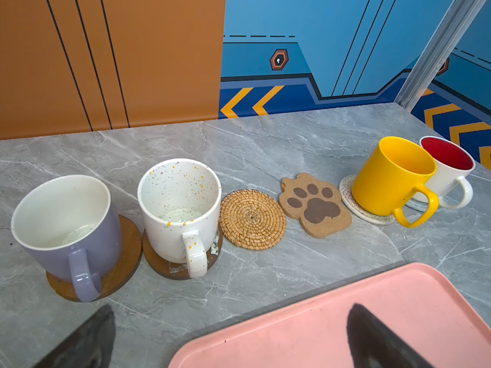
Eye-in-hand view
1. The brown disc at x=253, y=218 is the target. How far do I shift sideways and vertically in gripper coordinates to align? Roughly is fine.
1 in to the right, 5 in down.
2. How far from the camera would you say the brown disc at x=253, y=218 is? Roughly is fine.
15 in.
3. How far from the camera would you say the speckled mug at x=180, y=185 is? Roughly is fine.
12 in.
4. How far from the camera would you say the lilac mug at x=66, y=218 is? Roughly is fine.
11 in.
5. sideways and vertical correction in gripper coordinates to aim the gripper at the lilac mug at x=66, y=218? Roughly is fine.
8 in to the left, 3 in down.
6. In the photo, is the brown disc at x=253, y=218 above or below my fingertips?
Above.
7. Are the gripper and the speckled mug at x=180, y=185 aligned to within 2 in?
No.
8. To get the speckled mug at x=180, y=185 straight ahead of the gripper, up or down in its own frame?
Down.
